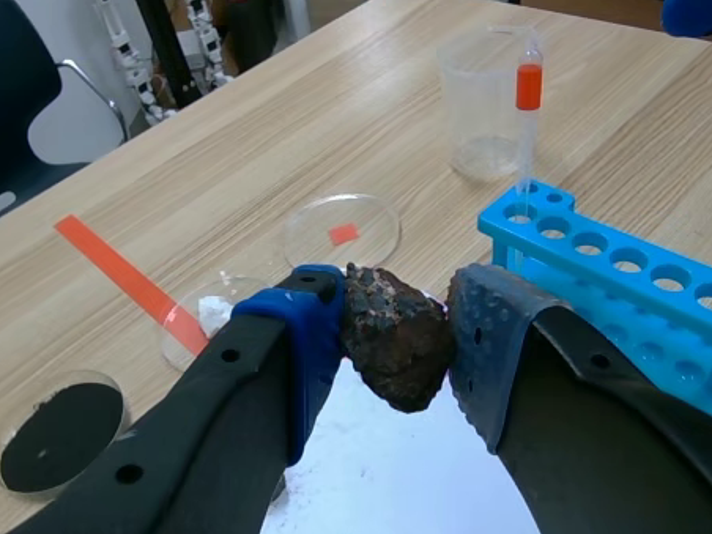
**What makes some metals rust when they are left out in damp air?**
Iron in the metal reacts with oxygen and water to form iron oxides, which we call rust.

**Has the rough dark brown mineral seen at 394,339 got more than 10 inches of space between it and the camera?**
no

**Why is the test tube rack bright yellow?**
It's blue, not yellow.

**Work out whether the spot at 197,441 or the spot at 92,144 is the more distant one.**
spot at 92,144

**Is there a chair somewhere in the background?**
Yes, there is a dark chair in the background.

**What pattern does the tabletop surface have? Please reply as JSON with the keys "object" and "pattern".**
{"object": "tabletop", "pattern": "wood grain"}

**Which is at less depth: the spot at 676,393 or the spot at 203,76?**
spot at 676,393

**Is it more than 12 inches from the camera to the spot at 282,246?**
yes

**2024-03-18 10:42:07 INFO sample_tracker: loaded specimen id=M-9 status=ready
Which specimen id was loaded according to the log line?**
M-9

